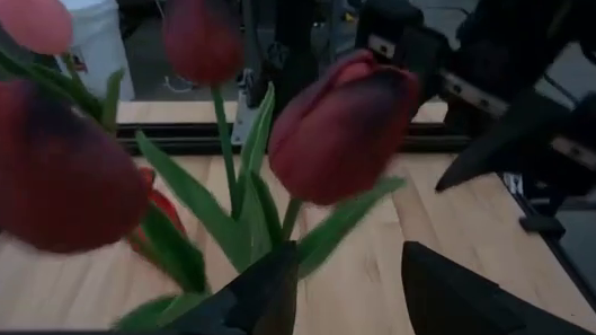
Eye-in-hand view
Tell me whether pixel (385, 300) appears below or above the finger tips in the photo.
below

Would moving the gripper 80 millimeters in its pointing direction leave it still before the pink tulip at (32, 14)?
yes

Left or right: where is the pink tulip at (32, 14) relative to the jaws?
left

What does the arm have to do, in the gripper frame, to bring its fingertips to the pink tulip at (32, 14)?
left 164 millimeters, up 81 millimeters, forward 116 millimeters

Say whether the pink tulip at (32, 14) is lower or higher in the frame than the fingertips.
higher

